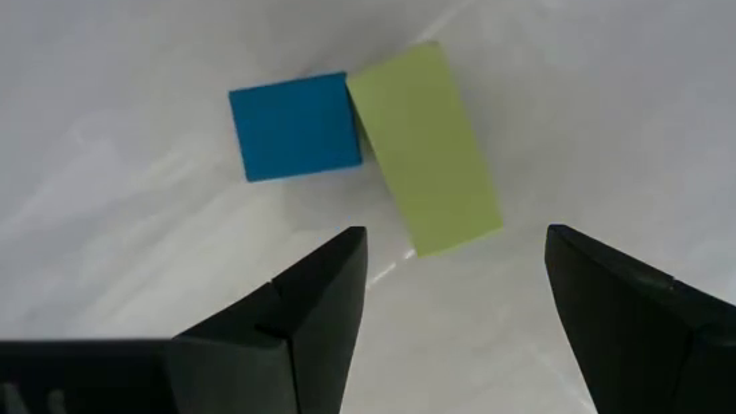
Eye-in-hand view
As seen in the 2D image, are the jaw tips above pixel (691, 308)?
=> yes
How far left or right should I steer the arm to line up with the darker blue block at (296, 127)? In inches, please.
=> left: 2.0in
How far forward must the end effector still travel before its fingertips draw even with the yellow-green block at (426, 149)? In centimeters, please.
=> ~3.0cm
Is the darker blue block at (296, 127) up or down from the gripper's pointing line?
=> up
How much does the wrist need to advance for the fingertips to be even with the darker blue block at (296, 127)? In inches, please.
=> ~1.3in
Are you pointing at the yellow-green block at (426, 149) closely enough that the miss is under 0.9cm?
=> no
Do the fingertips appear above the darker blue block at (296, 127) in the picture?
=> no
